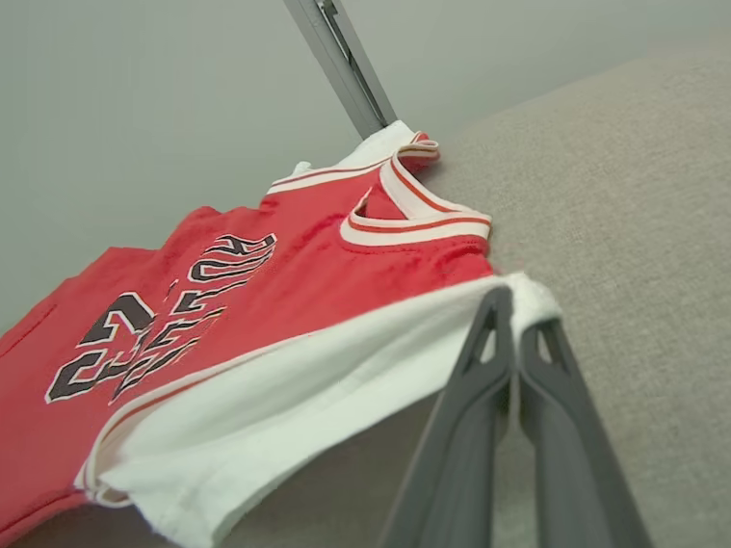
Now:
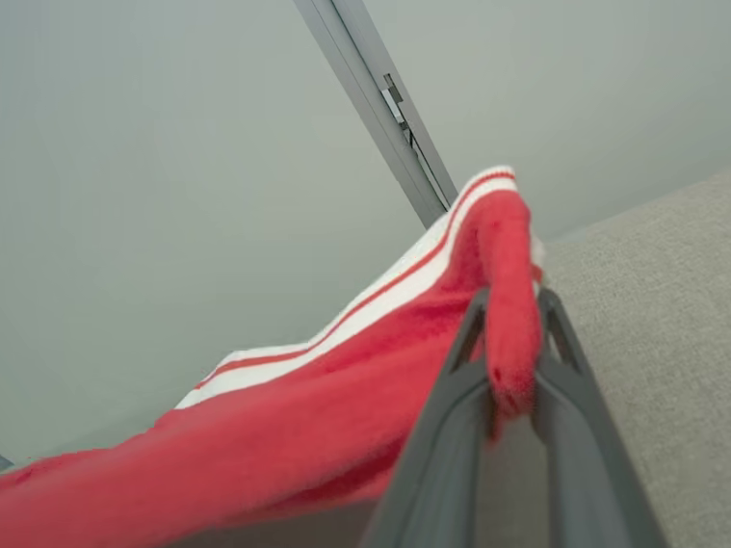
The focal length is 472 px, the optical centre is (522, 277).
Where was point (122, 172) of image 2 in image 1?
[71, 80]
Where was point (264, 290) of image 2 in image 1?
[211, 199]
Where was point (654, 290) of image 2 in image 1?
[523, 136]
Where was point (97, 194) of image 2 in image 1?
[46, 100]
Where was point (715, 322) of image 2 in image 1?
[556, 146]
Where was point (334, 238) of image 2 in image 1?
[277, 148]
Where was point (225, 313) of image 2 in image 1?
[173, 222]
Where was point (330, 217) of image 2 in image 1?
[273, 127]
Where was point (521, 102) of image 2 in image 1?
[447, 23]
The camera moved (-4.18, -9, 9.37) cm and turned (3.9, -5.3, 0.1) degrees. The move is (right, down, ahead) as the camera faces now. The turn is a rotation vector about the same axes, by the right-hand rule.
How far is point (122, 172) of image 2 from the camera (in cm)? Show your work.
Same point in image 1: (71, 80)
Lens distortion: too large to triangulate
Estimated depth ≈ 58.9 cm
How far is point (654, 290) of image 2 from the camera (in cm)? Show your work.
Same point in image 1: (523, 136)
Lens distortion: small
With the camera's turn undone = (523, 136) rotated by (-3.9, 5.3, -0.1) degrees = (566, 170)
Disparity in y = 170 − 290 = -120 px
Pixels from centre = 170 − 277 = -107 px
Depth = (focal length × move down − pixels from centre × move ahead) ÷ disparity = (472 × (-9) − (-107) × 9.37) ÷ (-120) = (-4248 − (-1002.59)) ÷ (-120) = -3245.41 ÷ (-120) = 27.0 cm
